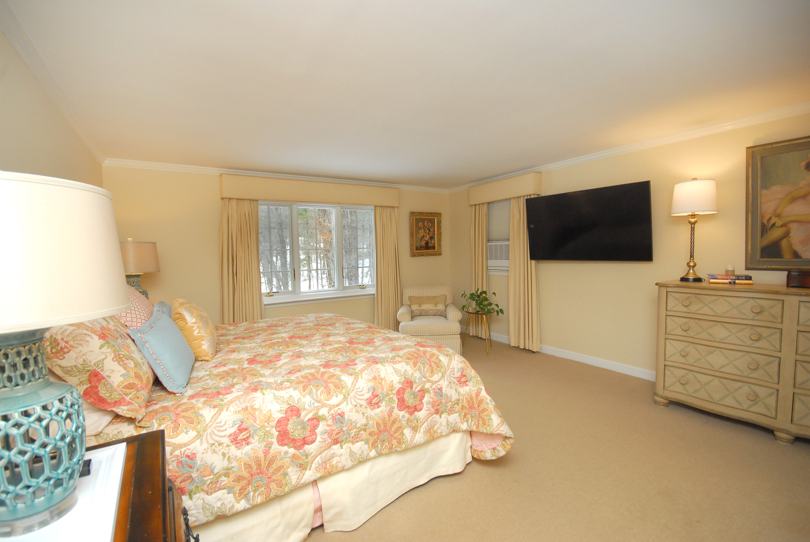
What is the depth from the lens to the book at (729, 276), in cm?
282.2
